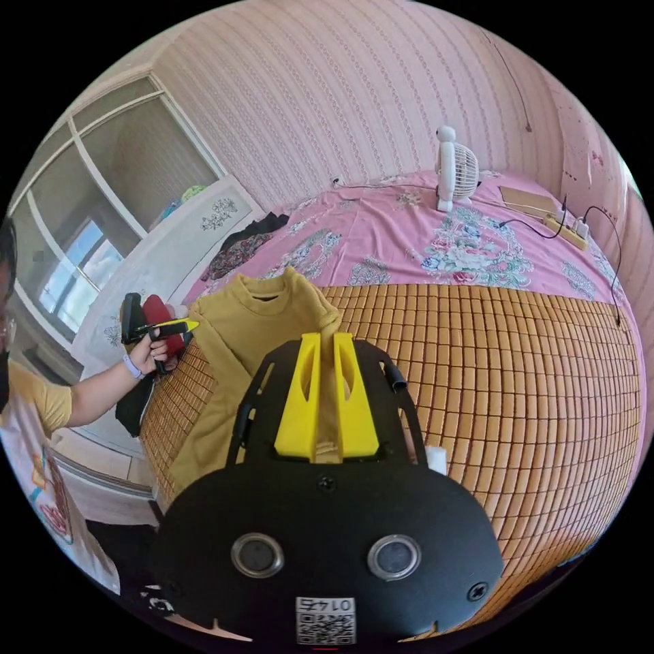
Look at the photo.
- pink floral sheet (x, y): column 409, row 232
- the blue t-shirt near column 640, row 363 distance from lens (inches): Not in the image.
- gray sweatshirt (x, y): Not in frame.
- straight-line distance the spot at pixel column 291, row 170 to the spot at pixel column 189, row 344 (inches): 56.3
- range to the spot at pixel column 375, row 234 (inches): 23.8
